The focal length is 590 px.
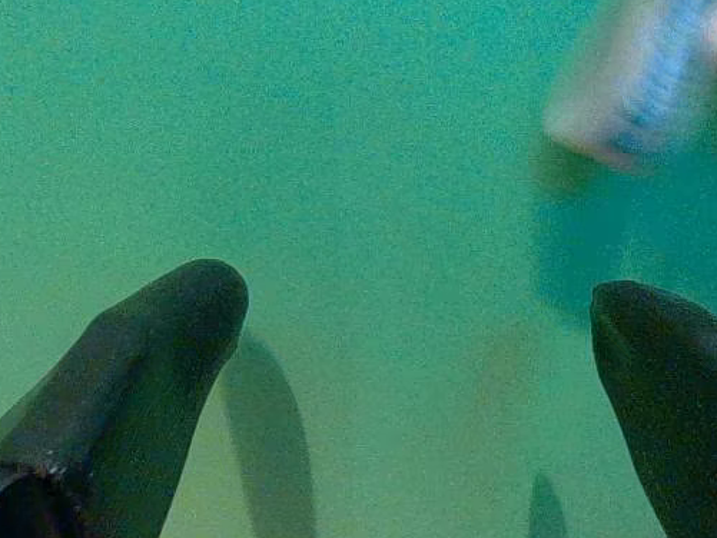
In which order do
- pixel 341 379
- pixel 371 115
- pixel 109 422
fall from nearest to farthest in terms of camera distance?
pixel 109 422, pixel 371 115, pixel 341 379

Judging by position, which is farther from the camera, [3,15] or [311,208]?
[311,208]

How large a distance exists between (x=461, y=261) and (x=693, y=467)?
0.08 metres

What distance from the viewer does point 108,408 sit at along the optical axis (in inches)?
2.47

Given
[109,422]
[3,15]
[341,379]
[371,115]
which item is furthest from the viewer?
[341,379]

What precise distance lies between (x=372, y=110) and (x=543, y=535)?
6.67 inches

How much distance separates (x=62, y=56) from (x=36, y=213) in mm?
34

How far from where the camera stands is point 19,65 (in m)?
0.11

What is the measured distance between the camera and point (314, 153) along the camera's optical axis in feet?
0.42

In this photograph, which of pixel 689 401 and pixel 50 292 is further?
pixel 50 292

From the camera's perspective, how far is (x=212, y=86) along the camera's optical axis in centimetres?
11.7

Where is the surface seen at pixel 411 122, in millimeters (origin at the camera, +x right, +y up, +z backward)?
(12, 33, -130)

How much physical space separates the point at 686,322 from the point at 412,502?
0.14m

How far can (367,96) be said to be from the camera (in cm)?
12.5

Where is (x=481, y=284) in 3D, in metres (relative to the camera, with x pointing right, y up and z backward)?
(0.033, -0.004, -0.157)

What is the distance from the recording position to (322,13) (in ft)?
0.38

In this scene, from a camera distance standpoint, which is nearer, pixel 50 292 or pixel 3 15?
pixel 3 15

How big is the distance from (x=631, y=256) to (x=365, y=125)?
3.40 inches

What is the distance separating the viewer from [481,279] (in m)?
0.16

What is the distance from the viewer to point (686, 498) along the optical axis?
76 millimetres

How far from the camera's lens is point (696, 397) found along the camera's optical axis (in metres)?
0.07

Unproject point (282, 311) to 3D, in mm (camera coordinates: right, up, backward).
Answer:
(-19, -10, -146)

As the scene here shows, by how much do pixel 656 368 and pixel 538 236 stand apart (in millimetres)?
74
